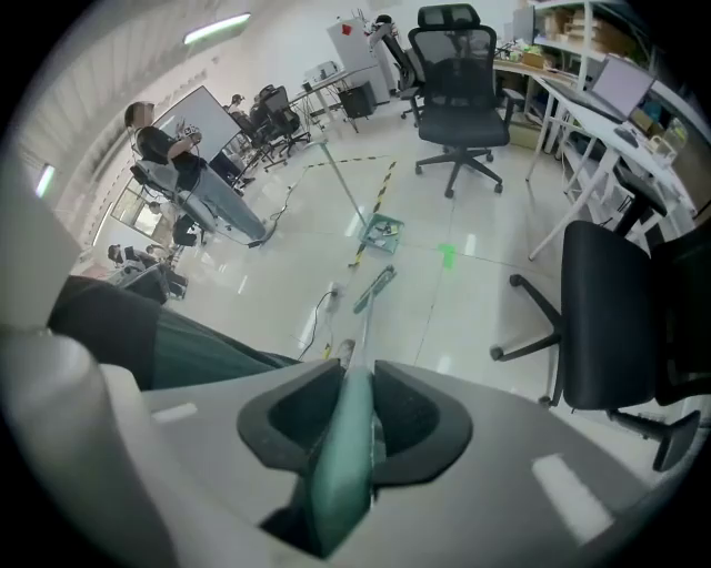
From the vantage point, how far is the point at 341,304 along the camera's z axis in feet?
3.423

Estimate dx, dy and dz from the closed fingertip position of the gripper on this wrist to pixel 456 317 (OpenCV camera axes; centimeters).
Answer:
(51.1, 13.6, 66.7)

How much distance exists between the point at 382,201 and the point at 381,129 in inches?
54.56

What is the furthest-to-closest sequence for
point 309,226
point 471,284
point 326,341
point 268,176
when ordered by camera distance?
point 268,176 > point 309,226 > point 326,341 > point 471,284

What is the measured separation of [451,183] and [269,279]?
5.288ft

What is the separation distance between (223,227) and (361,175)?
2528 millimetres

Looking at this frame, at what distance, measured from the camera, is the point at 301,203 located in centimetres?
162.3

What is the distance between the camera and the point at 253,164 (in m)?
3.004

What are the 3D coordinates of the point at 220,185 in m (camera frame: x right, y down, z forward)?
(-1.134, -0.791, 1.055)

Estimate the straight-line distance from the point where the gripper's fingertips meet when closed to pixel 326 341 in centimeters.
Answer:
96.4

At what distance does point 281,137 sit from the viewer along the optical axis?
8.437ft

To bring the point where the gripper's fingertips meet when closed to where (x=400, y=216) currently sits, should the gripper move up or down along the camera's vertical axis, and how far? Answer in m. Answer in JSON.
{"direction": "up", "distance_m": 0.499}

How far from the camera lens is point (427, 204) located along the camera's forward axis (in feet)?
3.493

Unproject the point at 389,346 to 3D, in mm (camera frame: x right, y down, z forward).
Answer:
(172, 352, 850)

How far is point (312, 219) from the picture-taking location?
1.452 meters

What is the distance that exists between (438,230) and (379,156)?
42.71 inches

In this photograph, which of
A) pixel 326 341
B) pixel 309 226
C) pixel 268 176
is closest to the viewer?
pixel 326 341

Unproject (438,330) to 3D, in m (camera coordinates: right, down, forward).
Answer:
(0.413, 0.251, 0.788)

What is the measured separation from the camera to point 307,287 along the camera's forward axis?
1.192 m

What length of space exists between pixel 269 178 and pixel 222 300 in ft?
6.715

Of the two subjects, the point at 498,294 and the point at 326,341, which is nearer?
the point at 498,294

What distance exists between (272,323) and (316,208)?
3.601 ft

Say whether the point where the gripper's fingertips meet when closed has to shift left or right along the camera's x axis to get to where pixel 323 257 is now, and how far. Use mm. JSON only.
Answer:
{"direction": "left", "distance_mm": 241}

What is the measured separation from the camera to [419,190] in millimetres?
1130

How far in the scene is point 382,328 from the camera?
898 millimetres

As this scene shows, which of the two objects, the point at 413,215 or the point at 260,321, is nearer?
the point at 413,215

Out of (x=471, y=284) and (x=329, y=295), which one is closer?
(x=471, y=284)
